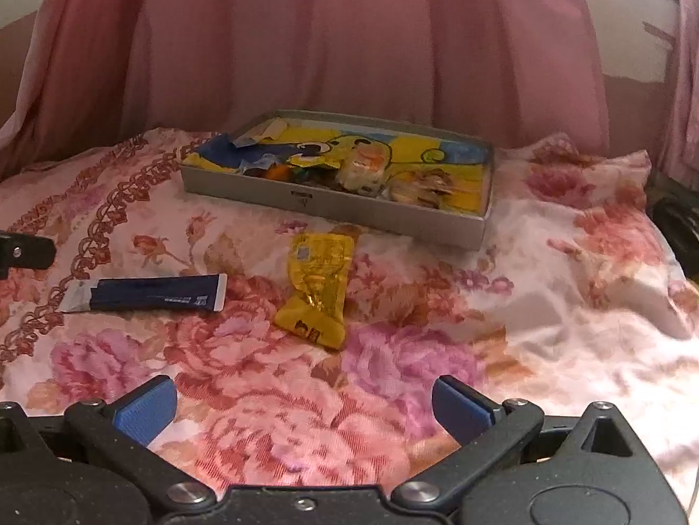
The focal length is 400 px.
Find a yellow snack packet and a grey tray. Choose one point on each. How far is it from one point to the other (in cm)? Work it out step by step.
Yellow snack packet: at (316, 289), depth: about 35.3 cm
Grey tray: at (332, 208), depth: about 38.5 cm
Difference in the image plane: about 8.2 cm
Depth difference = 38.5 - 35.3 = 3.2 cm
Total distance = sqrt(difference in the image plane^2 + depth difference^2) = sqrt(8.2^2 + 3.2^2) = 8.8 cm
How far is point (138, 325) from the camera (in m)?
0.342
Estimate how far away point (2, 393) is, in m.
0.249
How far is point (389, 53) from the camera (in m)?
0.587
